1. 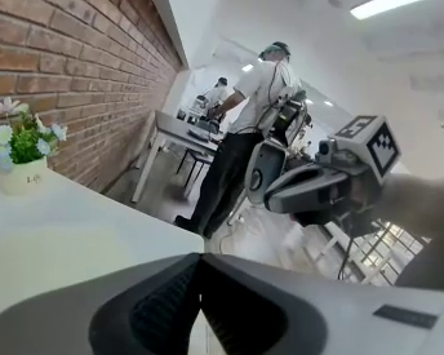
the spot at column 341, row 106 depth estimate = 3.2 m.
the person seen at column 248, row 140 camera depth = 1.3 m.
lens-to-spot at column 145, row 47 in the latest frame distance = 1.0 m.
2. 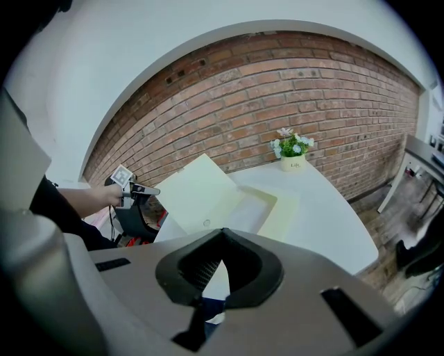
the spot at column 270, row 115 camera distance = 0.5 m.
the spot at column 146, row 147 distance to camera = 0.6 m.
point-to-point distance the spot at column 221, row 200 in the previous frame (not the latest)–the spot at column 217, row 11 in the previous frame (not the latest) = 2.7 m.
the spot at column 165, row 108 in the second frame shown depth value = 0.5 m.
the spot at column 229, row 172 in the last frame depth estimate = 0.7 m.
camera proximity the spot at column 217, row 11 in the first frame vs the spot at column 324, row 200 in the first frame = The spot at column 324, row 200 in the first frame.
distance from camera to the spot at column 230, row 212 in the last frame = 0.4 m.
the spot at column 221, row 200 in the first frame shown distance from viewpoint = 1.6 m.
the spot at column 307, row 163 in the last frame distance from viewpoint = 0.5 m.
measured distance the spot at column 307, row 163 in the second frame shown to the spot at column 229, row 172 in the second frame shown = 0.5 m.
